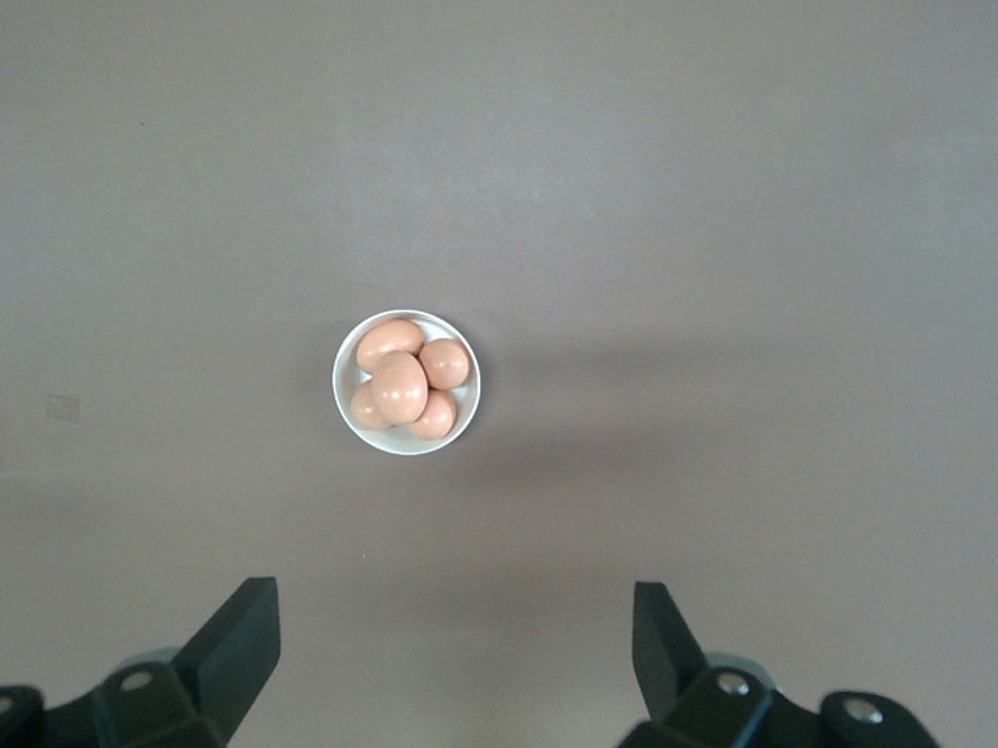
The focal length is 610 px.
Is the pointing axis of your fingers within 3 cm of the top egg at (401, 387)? no
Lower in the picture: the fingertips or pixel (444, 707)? pixel (444, 707)
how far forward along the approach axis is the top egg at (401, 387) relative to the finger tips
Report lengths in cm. approx. 31 cm
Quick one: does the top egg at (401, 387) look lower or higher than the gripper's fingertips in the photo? higher
